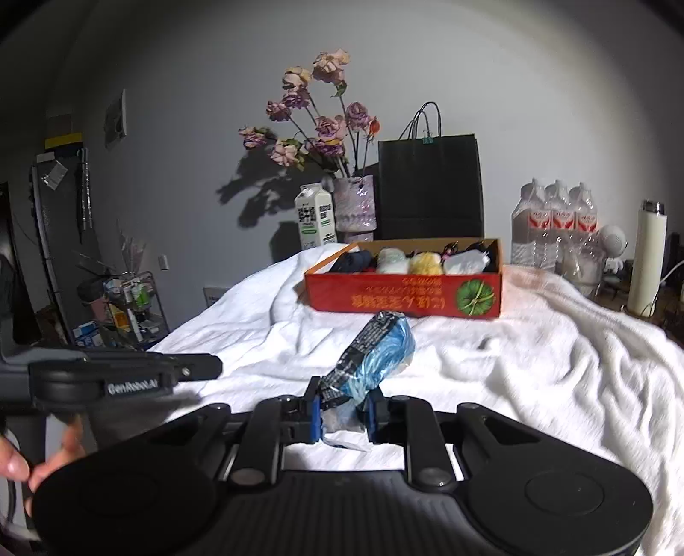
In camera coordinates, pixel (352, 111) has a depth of 63 centimetres.
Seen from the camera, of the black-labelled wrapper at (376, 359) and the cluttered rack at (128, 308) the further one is the cluttered rack.
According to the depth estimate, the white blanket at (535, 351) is 33 centimetres from the camera.
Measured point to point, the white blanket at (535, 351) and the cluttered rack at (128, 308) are 191 centimetres apart.
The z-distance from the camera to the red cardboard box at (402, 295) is 48 centimetres.
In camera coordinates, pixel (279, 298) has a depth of 59 centimetres.
